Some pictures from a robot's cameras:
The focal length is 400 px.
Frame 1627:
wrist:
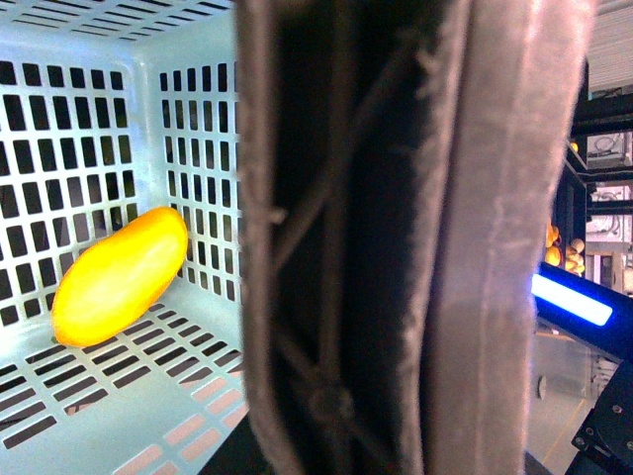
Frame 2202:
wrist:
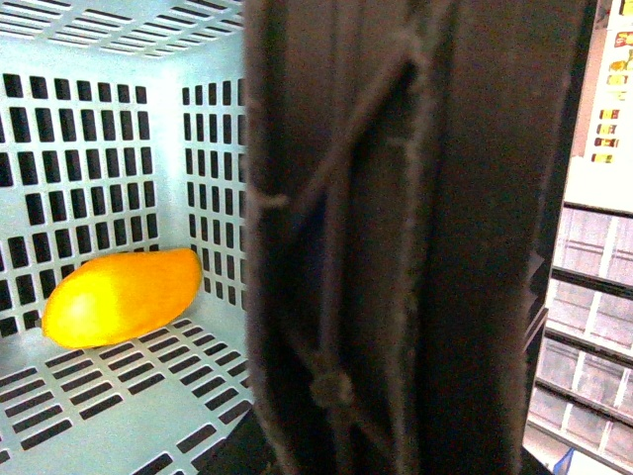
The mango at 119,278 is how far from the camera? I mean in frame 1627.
Roughly 10.9 inches
